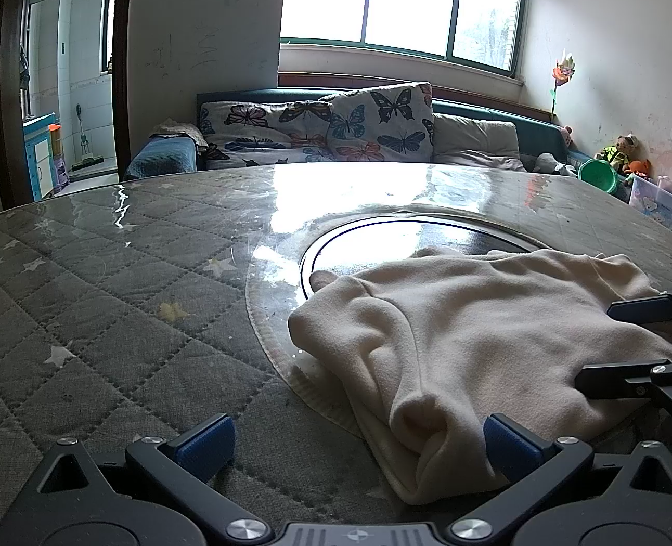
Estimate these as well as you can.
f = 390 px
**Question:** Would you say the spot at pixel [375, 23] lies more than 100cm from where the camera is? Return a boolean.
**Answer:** true

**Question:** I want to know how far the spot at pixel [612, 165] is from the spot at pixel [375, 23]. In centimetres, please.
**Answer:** about 189.5cm

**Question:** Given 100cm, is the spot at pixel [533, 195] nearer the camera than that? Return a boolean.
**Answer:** true

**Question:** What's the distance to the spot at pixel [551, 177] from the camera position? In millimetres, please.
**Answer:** about 700mm

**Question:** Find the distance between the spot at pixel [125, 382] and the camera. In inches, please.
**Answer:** about 6.8in

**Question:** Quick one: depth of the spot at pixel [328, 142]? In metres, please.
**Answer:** about 1.744m

